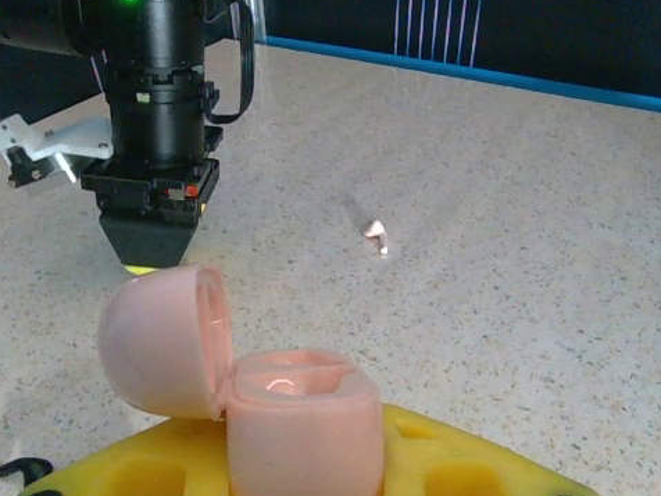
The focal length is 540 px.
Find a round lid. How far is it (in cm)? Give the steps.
Position in the image: (164, 334)
Edge pixels: (165, 270), (165, 414)
Apparent size = 414 - 270 = 144 px
Real size: about 1.8 cm
Depth = focal length * real size / apparent size = 540 * 1.8 / 144 = 6.8 cm
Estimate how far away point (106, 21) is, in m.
0.288
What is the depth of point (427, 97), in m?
0.615
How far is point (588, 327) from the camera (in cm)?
32.8
